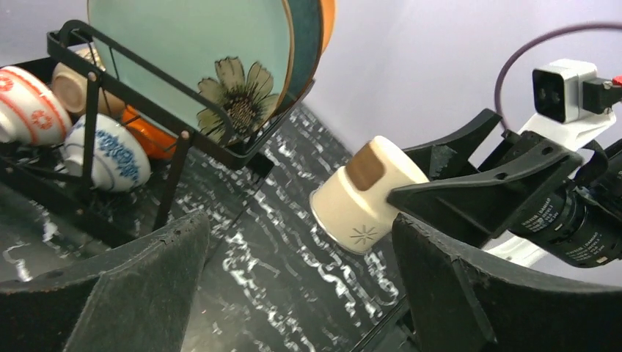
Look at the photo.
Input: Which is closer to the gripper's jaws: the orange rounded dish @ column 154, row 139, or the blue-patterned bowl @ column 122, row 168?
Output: blue-patterned bowl
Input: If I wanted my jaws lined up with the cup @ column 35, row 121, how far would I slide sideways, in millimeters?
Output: 348 left
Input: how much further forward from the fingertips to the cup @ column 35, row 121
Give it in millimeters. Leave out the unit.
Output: 235
